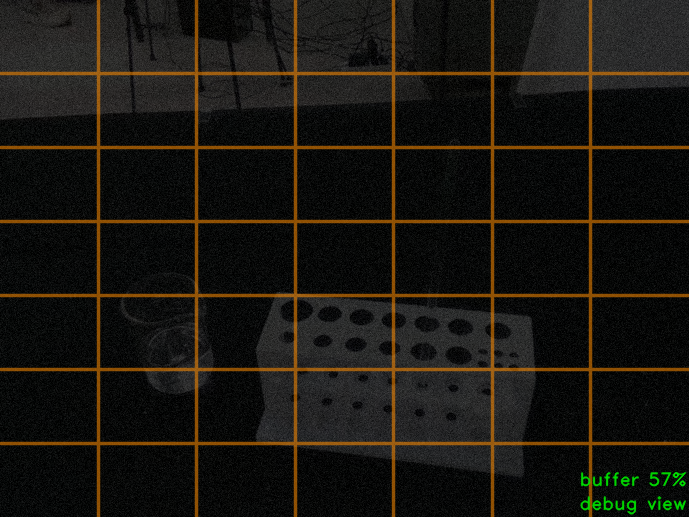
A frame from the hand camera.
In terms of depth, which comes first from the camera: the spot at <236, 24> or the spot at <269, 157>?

The spot at <269, 157> is nearer the lens.

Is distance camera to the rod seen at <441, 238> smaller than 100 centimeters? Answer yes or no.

Yes.

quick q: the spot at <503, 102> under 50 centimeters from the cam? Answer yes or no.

No.

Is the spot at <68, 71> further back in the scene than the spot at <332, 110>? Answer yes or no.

Yes.

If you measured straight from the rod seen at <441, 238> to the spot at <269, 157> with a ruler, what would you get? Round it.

Roughly 48 centimeters in a straight line.

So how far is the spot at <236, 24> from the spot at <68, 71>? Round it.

Estimated: 80 centimeters.

